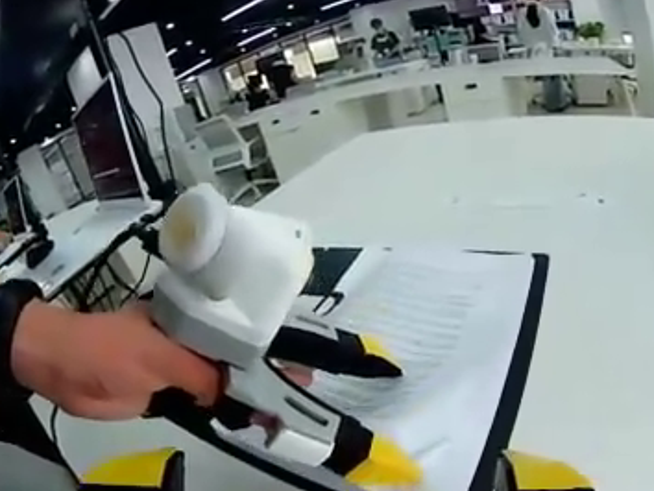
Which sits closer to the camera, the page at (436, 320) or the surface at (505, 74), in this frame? page at (436, 320)
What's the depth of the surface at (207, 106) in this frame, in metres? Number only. 5.29
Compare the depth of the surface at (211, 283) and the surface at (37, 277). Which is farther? surface at (37, 277)
